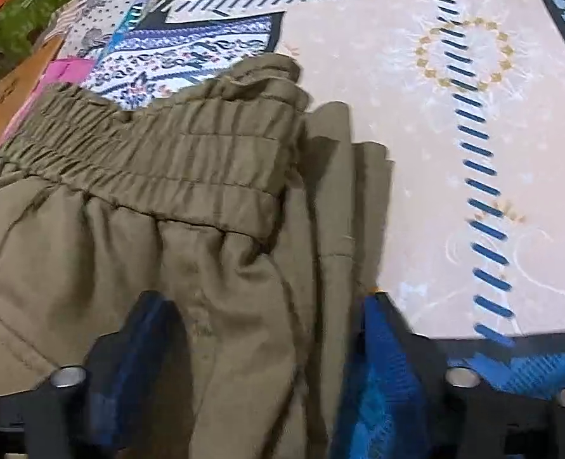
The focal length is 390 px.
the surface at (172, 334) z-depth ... 11 cm
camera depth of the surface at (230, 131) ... 13 cm
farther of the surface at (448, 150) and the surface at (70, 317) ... the surface at (448, 150)
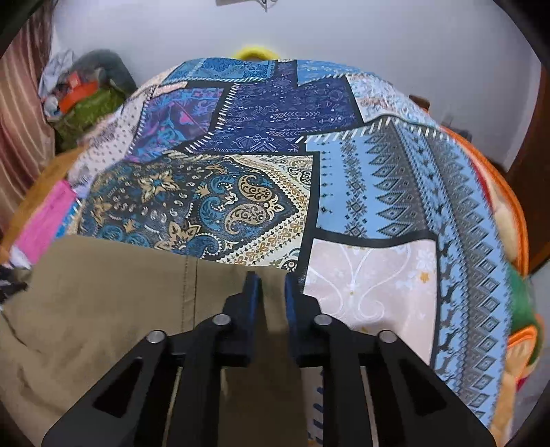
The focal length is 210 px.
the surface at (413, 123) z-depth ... 18 cm
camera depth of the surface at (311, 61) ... 36 cm
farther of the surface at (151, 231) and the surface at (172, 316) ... the surface at (151, 231)
